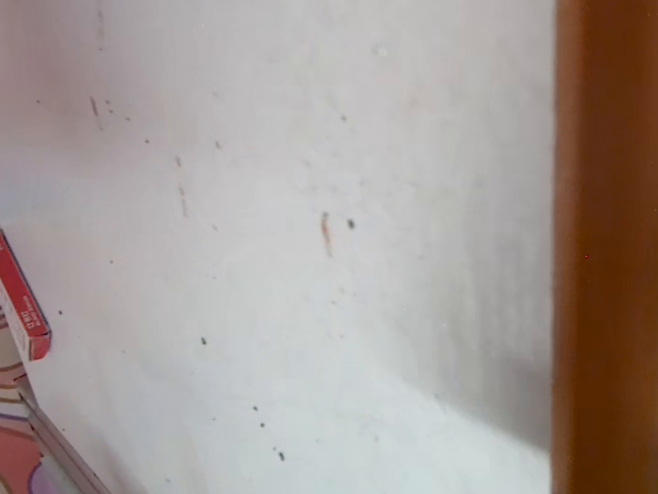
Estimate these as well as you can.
- Out of the point at <406, 487> and the point at <143, 331>, which is closer in?
- the point at <406, 487>
- Find the depth of the point at <130, 427>. Give it in centimeters.
- 32.6 cm
- Could you check which is nearer to the camera, the point at <188, 336> or the point at <451, 172>?
- the point at <451, 172>
- What's the z-distance of the point at <281, 241> from the camera (centimeters)?
- 14.7 cm
- what is distance between the point at <143, 331> and the point at <238, 253>
Give it in centimeters.
- 10.6 cm
